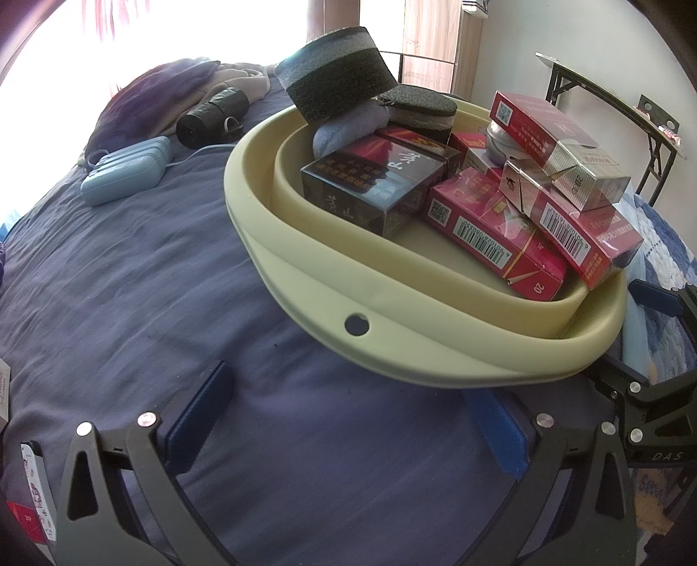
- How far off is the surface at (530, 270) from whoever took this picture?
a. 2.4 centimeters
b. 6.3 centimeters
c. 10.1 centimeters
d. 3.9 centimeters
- c
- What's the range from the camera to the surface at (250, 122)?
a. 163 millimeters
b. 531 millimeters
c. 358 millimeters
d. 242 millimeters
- d
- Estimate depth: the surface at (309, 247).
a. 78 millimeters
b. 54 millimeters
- a
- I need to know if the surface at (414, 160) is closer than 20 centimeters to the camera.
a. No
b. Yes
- b
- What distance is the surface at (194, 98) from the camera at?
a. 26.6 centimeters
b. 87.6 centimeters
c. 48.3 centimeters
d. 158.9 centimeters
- a
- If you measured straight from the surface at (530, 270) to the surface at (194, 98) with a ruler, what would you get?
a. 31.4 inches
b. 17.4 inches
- b
